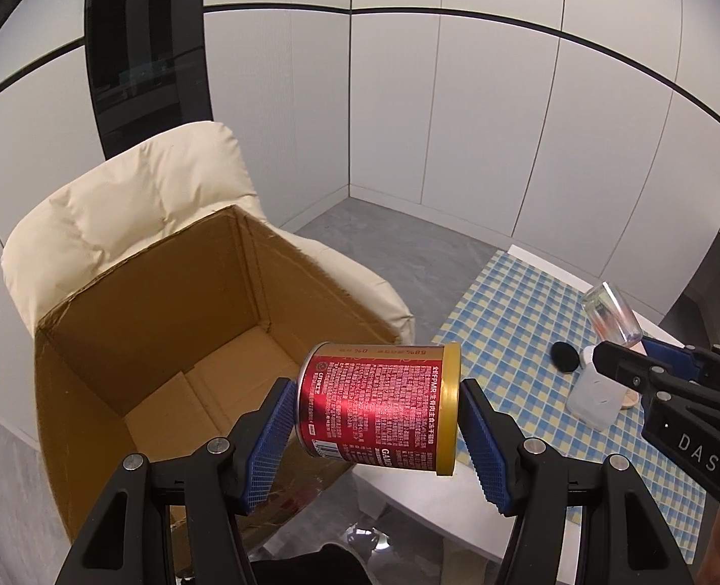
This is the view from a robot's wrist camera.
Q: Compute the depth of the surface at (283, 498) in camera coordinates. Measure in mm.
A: Roughly 209mm.
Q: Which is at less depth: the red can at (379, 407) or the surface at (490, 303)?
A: That's the red can at (379, 407).
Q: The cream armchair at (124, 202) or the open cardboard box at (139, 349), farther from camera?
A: It's the cream armchair.
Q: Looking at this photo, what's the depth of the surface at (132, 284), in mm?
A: It's 288mm away.
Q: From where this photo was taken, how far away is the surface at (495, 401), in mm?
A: Approximately 352mm.
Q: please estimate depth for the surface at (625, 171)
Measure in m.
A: Looks like 0.79m.
